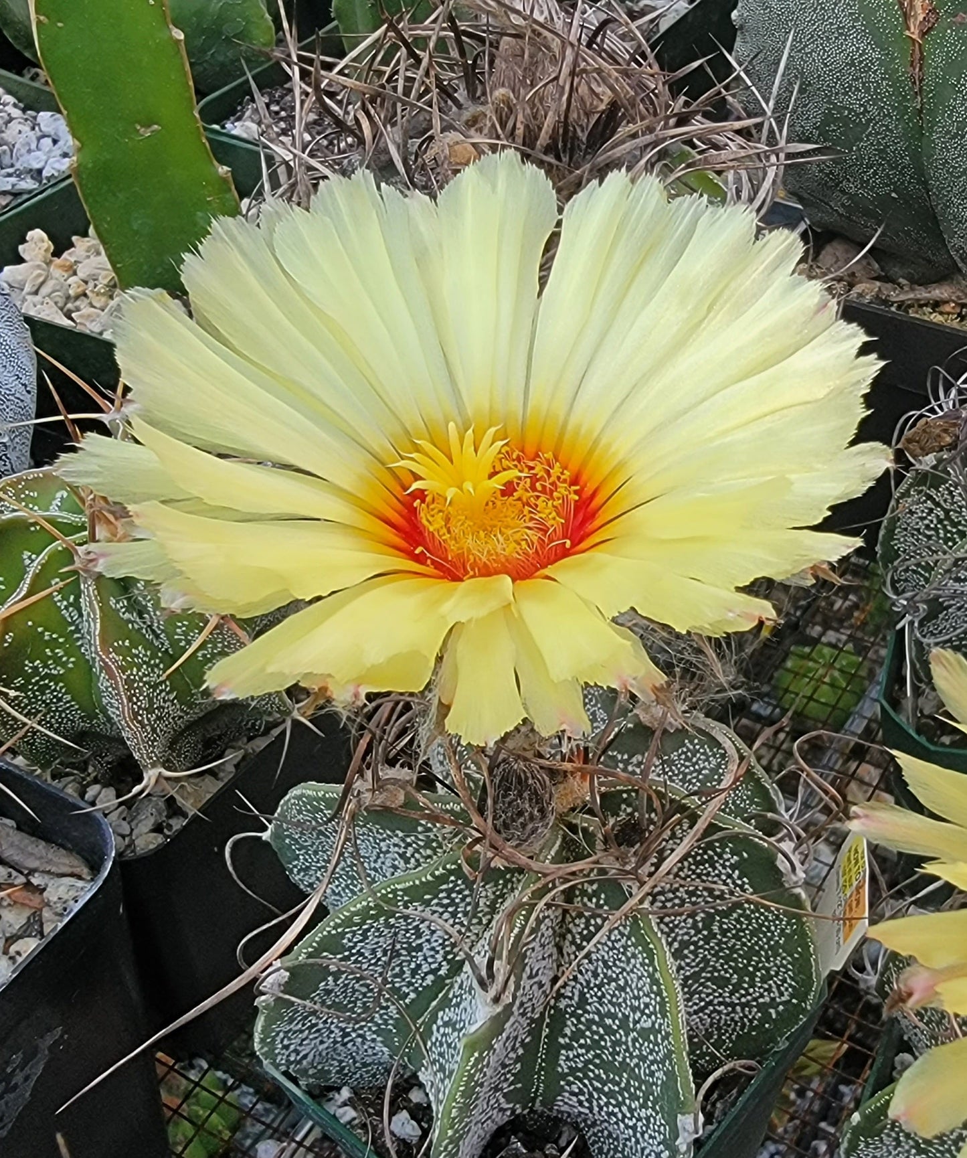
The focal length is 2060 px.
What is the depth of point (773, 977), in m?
0.24
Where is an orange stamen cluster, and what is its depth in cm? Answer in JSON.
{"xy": [490, 507], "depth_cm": 23.3}
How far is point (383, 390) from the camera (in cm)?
23.7
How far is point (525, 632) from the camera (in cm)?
20.5
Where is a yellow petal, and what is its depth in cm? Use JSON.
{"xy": [264, 558], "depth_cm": 20.2}
